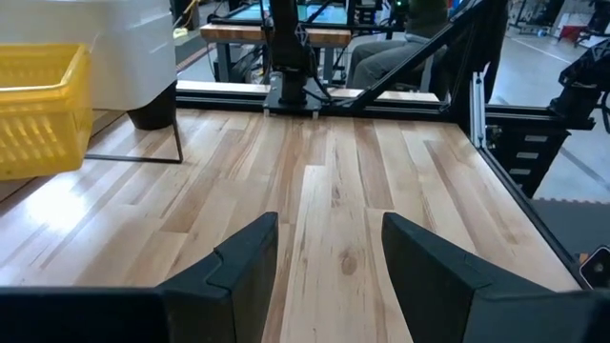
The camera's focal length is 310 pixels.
> how far between point 182,278 and point 565,288
Use centimeters.
About 42.7 cm
> At what distance from the camera does point 126,151 appear? Use centimeters.
About 55.0 cm
> Who is nearer to the camera, point 329,204 or point 174,252?
Point 174,252
> In terms of distance from the camera, does point 182,278 exceed point 565,288?
Nope
> For this image, determine the depth of point 503,216. Use centimeters.
About 43.3 cm
> Guess how far point 77,212 is from the lens. Use centimeters.
About 41.2 cm
